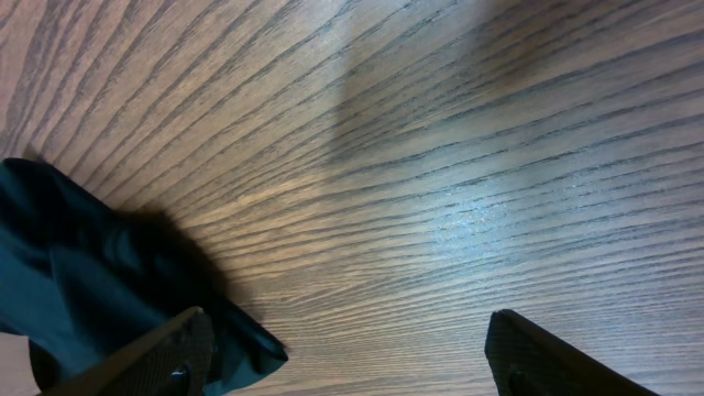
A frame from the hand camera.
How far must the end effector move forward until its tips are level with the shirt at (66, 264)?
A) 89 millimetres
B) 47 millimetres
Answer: A)
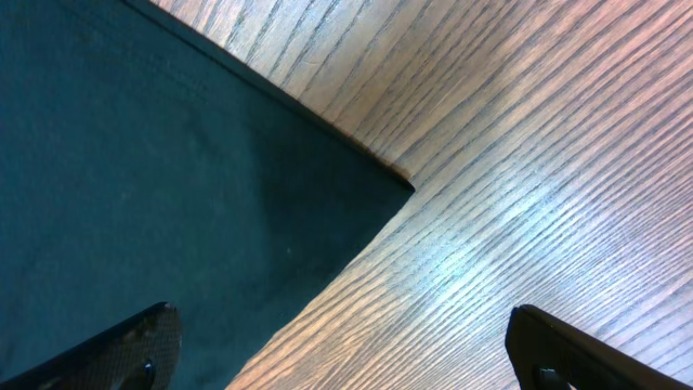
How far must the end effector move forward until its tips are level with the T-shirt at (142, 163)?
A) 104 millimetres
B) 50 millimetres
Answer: A)
